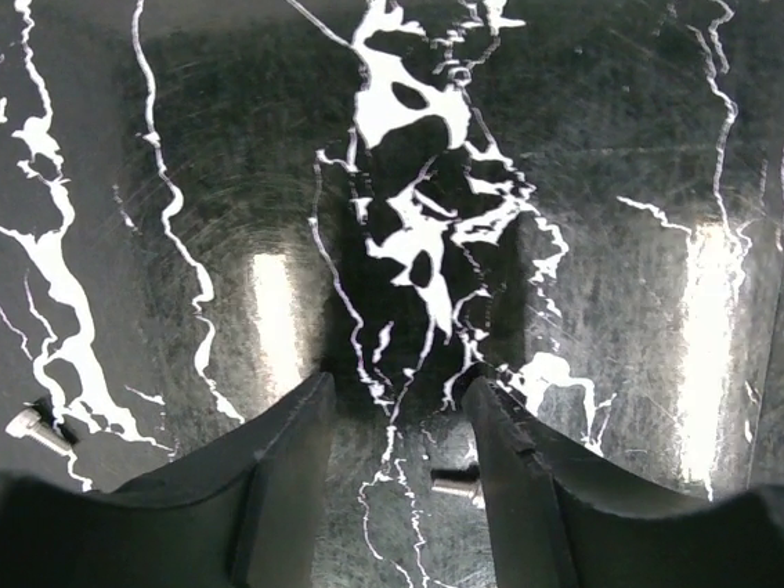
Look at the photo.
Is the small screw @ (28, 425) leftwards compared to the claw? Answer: Yes
